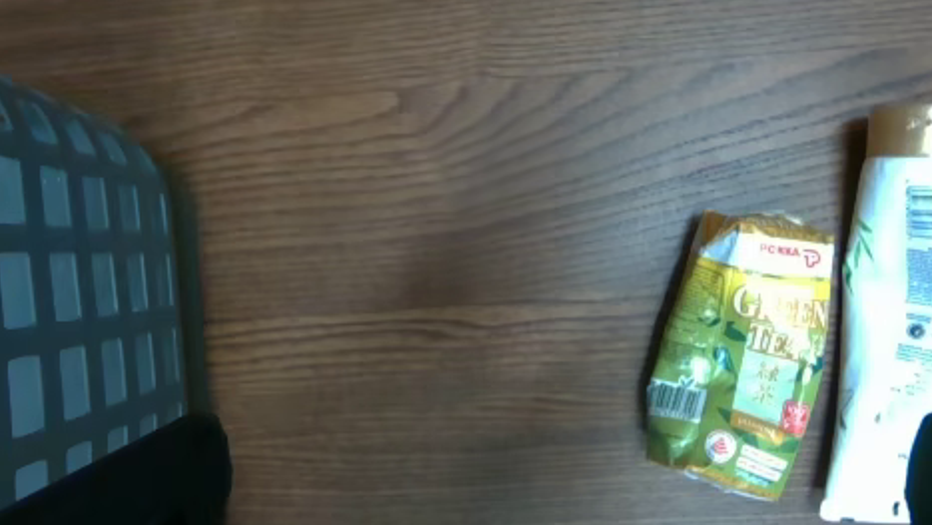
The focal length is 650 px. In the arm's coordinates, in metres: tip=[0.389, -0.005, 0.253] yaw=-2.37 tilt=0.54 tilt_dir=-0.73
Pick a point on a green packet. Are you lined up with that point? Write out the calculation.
Green packet: at (735, 384)
Spot straight below the gripper: (575, 319)
Offset right in the picture ≈ 0.077 m
Offset up in the picture ≈ -0.028 m
Picture right, in the arm's axes = (cos(yaw), sin(yaw)) = (cos(-2.37), sin(-2.37)) = (-0.717, -0.697)
Picture up, in the arm's axes = (-sin(yaw), cos(yaw)) = (0.697, -0.717)
Move = offset right · picture right + offset up · picture up = 0.077 · (-0.717, -0.697) + (-0.028) · (0.697, -0.717) = (-0.075, -0.034) m
Goal = tip + move = (0.389, -0.005) + (-0.075, -0.034) = (0.314, -0.039) m
Length of the move = √((-0.075)² + (-0.034)²) = 0.082 m
Lined up (within 0.02 m)? 0.082 ≥ 0.02, so no
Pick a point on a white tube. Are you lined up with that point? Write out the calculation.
White tube: at (911, 268)
Spot straight below the gripper: (575, 319)
Offset right in the picture ≈ 0.160 m
Offset up in the picture ≈ 0.028 m
Picture right, in the arm's axes = (cos(yaw), sin(yaw)) = (cos(-2.37), sin(-2.37)) = (-0.717, -0.697)
Picture up, in the arm's axes = (-sin(yaw), cos(yaw)) = (0.697, -0.717)
Move = offset right · picture right + offset up · picture up = 0.160 · (-0.717, -0.697) + 0.028 · (0.697, -0.717) = (-0.095, -0.132) m
Goal = tip + move = (0.389, -0.005) + (-0.095, -0.132) = (0.294, -0.137) m
Length of the move = √((-0.095)² + (-0.132)²) = 0.163 m
Lined up (within 0.02 m)? 0.163 ≥ 0.02, so no
